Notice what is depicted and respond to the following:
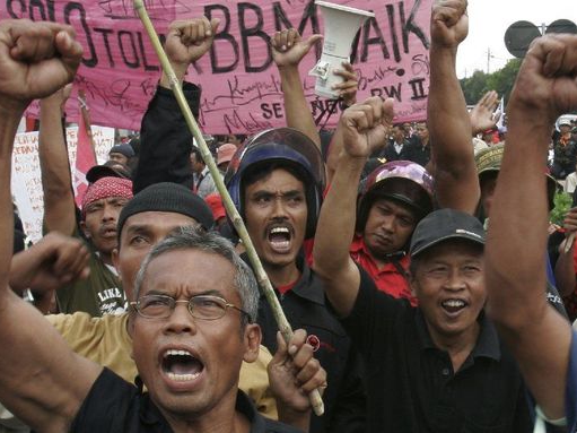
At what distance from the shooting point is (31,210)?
26.3 ft

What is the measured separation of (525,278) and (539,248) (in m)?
0.07

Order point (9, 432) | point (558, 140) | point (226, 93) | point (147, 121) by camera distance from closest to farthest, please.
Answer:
point (9, 432)
point (147, 121)
point (226, 93)
point (558, 140)

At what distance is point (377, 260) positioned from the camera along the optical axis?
4.44 metres

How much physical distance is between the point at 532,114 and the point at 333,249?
1360 millimetres

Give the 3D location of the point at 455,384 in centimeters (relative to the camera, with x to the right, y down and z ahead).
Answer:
(53, 53, 342)

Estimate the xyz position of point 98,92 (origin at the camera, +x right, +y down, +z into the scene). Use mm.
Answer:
(-969, -635, 5595)

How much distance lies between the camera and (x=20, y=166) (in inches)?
316

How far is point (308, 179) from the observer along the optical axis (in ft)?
13.1

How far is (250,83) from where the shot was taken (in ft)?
18.6

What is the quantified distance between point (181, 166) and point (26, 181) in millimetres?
4001

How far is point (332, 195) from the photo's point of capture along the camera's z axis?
11.5 ft

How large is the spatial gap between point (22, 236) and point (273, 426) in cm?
190

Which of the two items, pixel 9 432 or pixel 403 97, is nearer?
pixel 9 432

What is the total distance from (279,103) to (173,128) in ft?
5.22

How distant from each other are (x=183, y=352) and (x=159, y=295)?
16 cm

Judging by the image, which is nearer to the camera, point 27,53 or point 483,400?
point 27,53

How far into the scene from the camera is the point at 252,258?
10.3 ft

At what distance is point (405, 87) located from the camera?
578 centimetres

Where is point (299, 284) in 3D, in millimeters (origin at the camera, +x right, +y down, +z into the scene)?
(39, 234, 3773)

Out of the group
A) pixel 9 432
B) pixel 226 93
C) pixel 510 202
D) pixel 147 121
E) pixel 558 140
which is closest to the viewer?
pixel 510 202

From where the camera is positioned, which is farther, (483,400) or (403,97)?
(403,97)

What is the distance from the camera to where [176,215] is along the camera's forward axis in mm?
3366
